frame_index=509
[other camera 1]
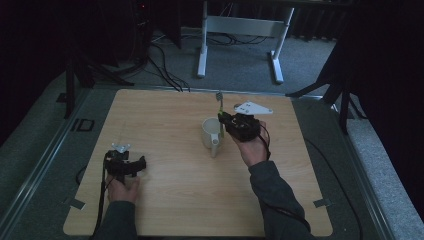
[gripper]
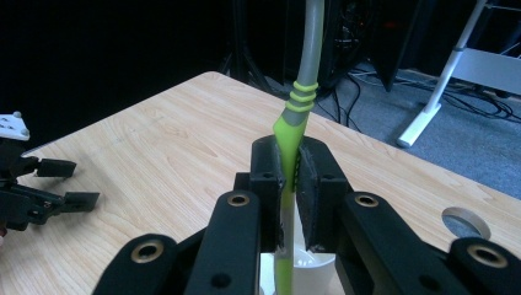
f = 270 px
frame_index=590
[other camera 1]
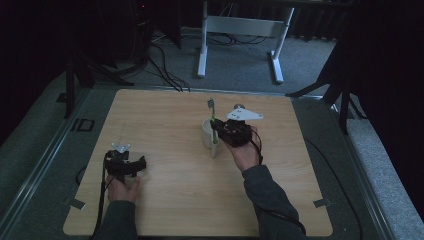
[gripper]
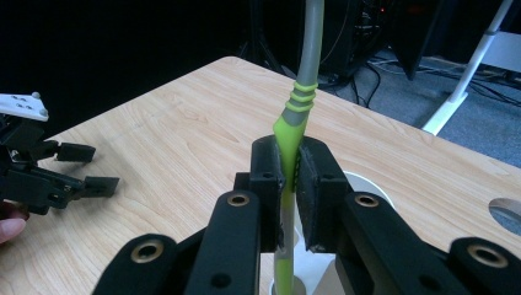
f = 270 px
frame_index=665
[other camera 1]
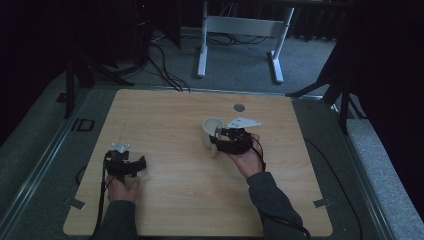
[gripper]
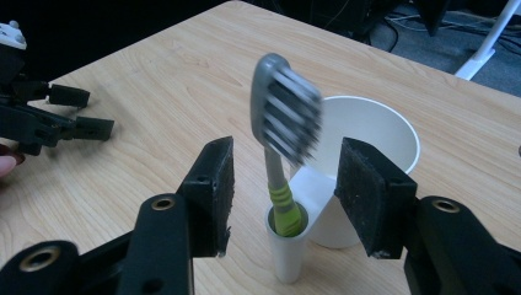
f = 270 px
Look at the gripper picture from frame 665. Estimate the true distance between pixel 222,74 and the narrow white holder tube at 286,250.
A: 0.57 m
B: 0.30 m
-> B
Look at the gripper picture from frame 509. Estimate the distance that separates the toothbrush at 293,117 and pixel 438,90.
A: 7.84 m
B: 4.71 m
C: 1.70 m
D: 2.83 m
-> C
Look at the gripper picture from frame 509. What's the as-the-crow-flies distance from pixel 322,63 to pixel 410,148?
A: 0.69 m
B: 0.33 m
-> A
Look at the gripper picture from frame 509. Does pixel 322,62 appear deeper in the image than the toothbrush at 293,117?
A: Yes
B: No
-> A
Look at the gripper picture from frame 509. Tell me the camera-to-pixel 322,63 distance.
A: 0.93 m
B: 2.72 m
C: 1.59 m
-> C
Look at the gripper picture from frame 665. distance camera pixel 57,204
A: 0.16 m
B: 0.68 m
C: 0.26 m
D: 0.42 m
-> C
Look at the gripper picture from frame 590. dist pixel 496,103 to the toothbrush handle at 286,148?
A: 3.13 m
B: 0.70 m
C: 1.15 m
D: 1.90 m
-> D
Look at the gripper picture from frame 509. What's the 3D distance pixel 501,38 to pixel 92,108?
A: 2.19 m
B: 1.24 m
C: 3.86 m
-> A
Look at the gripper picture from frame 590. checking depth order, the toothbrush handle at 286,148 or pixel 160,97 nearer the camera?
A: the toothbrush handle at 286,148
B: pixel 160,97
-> A
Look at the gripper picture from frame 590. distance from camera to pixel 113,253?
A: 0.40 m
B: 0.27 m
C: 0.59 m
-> B
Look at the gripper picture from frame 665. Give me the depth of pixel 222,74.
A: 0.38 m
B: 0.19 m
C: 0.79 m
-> A
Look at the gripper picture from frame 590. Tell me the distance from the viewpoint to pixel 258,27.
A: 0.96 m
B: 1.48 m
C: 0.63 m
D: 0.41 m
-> B
